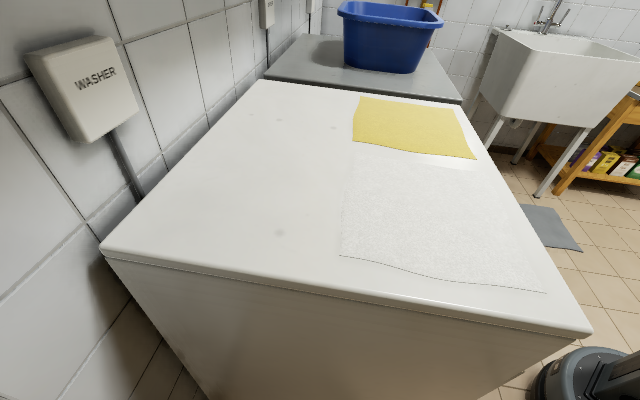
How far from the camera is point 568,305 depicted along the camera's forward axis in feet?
0.994

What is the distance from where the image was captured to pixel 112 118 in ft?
1.011

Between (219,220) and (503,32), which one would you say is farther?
(503,32)

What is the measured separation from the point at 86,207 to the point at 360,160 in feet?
1.278

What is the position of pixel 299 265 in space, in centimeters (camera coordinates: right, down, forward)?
(-2.4, 7.5, 31.5)

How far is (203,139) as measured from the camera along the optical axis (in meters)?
0.500

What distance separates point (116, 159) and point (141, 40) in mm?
160

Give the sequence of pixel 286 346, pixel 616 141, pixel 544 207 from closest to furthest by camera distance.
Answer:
1. pixel 286 346
2. pixel 544 207
3. pixel 616 141

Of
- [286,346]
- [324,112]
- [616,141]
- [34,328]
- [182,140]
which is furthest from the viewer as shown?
[616,141]

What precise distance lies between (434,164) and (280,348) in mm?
409

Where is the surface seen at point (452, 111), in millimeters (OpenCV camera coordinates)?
(331, -221, 685)

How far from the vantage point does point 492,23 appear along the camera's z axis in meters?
1.738

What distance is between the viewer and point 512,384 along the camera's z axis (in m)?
1.005

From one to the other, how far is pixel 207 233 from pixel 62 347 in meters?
0.204

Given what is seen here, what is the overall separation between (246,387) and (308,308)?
433 millimetres

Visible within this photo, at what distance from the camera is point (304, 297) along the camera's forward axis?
12.56 inches

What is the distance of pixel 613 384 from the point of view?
745mm

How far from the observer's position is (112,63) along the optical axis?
0.297 metres

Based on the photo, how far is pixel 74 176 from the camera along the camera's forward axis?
0.298m

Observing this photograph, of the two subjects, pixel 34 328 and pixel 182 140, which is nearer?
pixel 34 328

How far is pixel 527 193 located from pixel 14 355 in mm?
2388

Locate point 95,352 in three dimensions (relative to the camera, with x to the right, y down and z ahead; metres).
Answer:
(-0.298, 0.202, 0.364)

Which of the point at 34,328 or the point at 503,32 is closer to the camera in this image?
the point at 34,328
